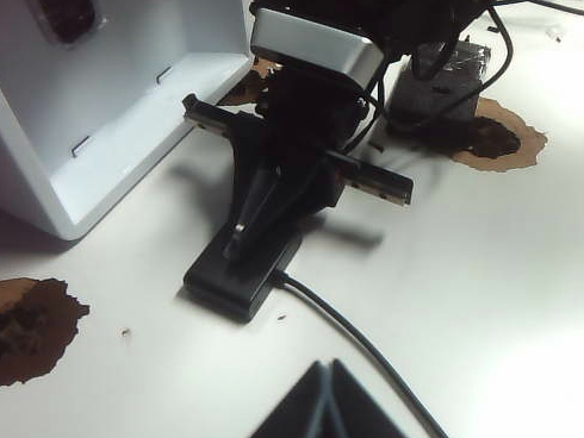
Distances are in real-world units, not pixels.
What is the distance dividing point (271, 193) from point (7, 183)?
0.17 m

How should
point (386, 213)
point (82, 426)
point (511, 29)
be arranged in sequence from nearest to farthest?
1. point (82, 426)
2. point (386, 213)
3. point (511, 29)

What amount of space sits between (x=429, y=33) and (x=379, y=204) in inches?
4.80

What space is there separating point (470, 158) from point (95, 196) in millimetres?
289

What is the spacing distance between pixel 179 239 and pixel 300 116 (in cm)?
13.0

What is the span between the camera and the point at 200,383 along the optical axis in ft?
1.09

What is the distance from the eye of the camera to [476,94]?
44.7 cm

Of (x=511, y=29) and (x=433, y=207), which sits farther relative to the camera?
(x=511, y=29)

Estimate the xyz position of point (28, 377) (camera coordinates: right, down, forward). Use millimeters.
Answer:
(-164, 100, 347)

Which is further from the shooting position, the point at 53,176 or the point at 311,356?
the point at 53,176

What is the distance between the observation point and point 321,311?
1.152 feet

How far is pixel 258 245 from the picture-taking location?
0.36 metres

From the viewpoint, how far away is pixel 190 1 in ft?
1.55

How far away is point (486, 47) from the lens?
0.49 metres

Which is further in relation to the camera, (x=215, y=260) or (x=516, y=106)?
(x=516, y=106)

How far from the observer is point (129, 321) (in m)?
0.36

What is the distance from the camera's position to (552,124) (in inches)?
17.76

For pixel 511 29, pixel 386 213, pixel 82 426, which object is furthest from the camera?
pixel 511 29

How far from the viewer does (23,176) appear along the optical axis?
356mm

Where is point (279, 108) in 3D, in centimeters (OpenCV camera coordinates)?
(-0.8, -7.1, 35.2)

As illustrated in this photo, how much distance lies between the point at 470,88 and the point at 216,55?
22.3cm

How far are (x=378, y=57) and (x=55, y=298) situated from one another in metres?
0.27

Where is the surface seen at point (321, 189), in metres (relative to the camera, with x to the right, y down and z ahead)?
(0.019, -0.019, 0.356)
